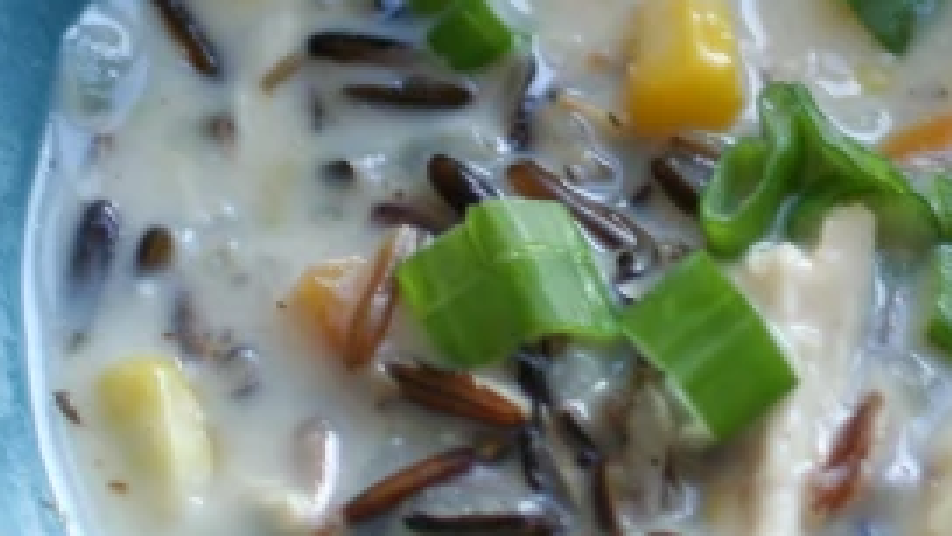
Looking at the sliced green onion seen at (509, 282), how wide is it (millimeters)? 13 millimetres.
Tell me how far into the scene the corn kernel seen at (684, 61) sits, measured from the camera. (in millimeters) 315 millimetres.
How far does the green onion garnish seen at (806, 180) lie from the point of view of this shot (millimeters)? 309 millimetres.
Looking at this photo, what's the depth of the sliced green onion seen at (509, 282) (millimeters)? 302 millimetres.
